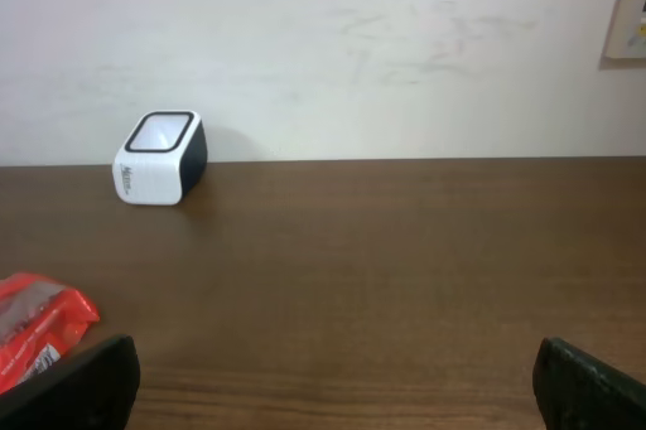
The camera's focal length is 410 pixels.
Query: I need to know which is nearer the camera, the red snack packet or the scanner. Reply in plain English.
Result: The red snack packet is nearer the lens.
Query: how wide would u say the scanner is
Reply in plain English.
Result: Just about 0.12 m.
